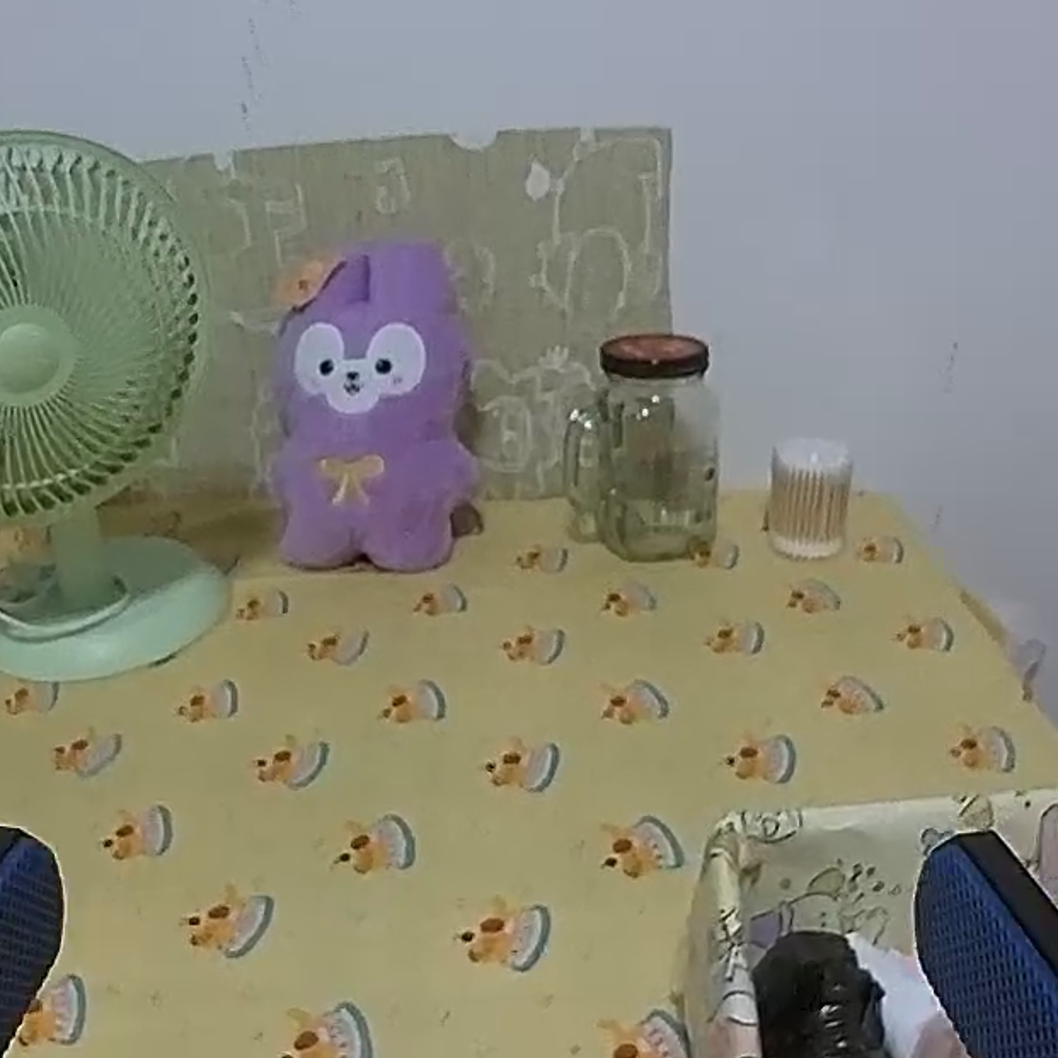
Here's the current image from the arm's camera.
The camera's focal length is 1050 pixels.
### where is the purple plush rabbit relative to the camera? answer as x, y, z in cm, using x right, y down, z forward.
(-7.2, -4.7, 68.9)

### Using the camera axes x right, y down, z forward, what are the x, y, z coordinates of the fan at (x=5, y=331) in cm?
(-23.6, -10.4, 47.3)

